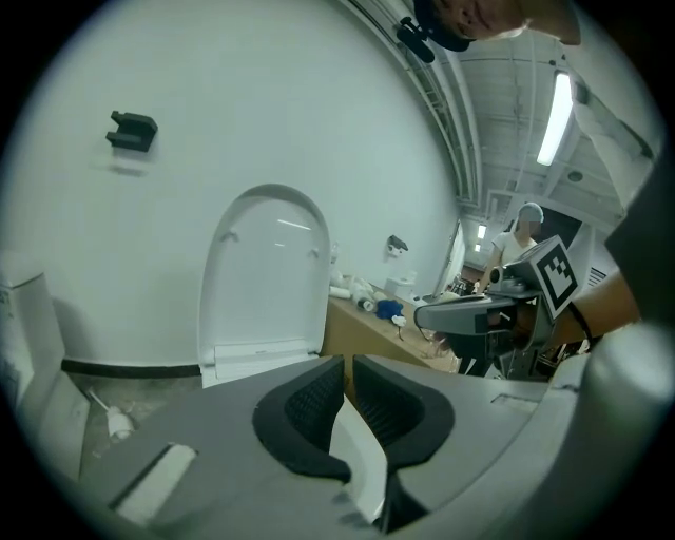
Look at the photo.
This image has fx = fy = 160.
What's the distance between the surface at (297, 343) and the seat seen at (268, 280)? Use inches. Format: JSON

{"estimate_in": 9.6}

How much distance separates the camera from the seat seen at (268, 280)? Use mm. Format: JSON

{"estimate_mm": 441}

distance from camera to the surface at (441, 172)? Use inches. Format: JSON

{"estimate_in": 68.7}

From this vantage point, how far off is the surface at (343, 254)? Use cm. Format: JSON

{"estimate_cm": 102.5}

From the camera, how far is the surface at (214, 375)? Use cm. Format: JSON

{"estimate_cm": 30.0}

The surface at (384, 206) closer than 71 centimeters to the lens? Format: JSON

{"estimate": false}

